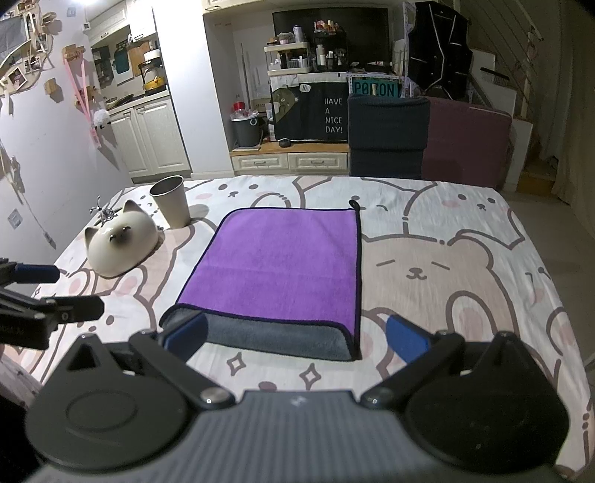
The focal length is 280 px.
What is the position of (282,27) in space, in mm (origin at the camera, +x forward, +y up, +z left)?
(1741, 1885, 134)

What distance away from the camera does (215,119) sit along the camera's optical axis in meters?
2.02

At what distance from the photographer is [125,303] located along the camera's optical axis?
0.44m

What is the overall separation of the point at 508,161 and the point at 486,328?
225.5 centimetres

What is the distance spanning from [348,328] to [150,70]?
2914 millimetres

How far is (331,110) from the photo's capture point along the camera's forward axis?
1930mm

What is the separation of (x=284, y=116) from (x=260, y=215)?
1.77 metres

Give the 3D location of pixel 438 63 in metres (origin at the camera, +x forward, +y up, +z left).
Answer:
(1.376, 1.288, -0.955)

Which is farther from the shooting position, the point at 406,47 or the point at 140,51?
the point at 140,51

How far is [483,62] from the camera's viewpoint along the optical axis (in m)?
1.28

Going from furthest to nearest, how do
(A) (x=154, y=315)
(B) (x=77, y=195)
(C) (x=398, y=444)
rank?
1. (B) (x=77, y=195)
2. (A) (x=154, y=315)
3. (C) (x=398, y=444)

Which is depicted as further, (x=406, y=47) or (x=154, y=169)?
(x=154, y=169)

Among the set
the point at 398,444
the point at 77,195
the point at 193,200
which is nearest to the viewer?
the point at 398,444

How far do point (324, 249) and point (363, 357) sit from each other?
0.702 ft

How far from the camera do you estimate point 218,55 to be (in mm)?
1742

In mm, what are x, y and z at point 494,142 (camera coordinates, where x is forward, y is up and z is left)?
(1526, 801, -1429)

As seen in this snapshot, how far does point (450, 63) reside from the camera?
134.4 cm

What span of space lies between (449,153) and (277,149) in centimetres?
135.8

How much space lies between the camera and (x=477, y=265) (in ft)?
1.41

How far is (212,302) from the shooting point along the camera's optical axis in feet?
1.40

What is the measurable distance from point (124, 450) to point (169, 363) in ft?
0.12

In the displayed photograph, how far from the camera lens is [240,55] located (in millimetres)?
1987

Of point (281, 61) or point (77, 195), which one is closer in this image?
point (77, 195)
